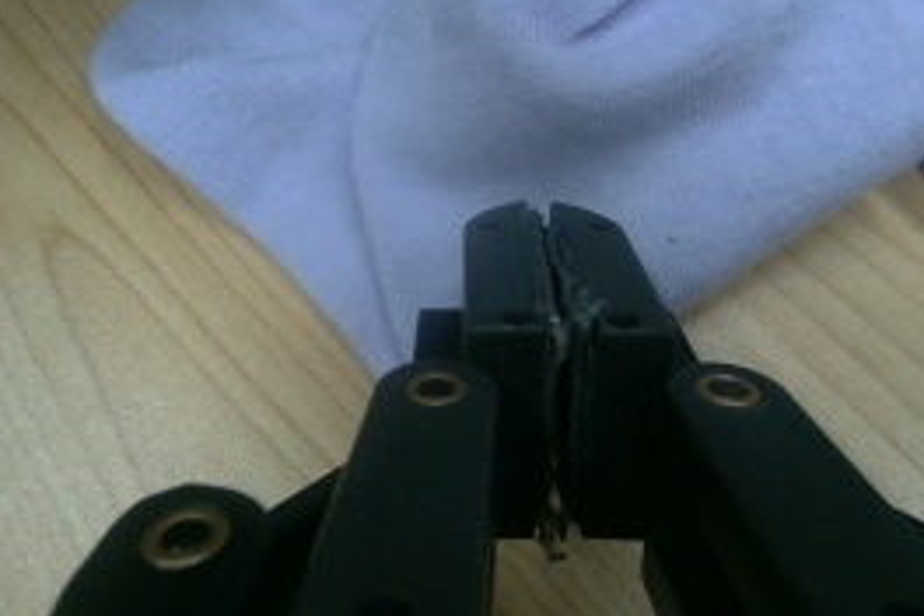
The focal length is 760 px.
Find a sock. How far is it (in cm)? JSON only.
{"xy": [638, 57], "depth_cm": 10.5}
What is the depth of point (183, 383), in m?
0.111
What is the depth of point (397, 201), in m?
0.114
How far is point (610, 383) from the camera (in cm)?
7.6
